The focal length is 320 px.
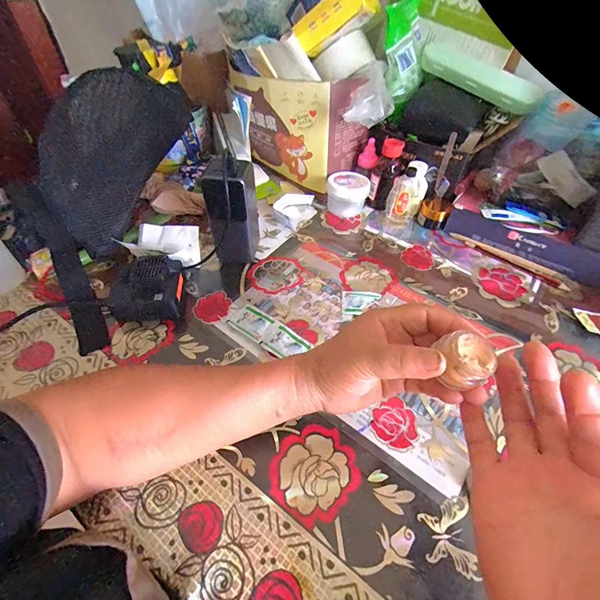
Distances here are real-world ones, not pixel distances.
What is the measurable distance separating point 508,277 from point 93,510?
52.9 cm

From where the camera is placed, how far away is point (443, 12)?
0.449 metres

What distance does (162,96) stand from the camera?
53.1cm

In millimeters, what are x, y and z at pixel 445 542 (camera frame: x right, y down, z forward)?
(114, 189, 258)

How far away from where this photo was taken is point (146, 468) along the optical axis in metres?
0.248

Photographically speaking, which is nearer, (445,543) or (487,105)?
(445,543)

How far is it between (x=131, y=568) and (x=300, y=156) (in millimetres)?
521

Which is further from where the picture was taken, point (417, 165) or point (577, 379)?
point (417, 165)

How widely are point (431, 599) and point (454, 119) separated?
22.21 inches

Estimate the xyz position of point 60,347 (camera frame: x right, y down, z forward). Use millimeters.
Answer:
(-270, 53, 362)

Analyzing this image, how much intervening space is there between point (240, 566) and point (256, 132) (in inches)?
22.33

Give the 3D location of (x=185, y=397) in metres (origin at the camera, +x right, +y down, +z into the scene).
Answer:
(-0.089, 0.076, 0.252)

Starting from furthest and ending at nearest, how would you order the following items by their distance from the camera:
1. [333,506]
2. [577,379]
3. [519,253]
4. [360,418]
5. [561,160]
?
[519,253], [561,160], [360,418], [333,506], [577,379]

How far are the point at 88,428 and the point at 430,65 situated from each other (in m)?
0.586

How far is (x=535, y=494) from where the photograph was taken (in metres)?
0.185

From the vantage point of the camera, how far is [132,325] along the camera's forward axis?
38.4 cm

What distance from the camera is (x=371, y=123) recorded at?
444 mm

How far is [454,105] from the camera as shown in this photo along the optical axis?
47.8cm

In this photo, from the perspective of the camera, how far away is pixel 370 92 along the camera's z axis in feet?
1.298

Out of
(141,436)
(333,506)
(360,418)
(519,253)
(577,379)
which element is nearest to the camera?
(577,379)

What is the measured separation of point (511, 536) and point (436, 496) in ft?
0.341

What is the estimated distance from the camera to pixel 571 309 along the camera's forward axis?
1.331 feet

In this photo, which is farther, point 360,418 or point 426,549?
point 360,418
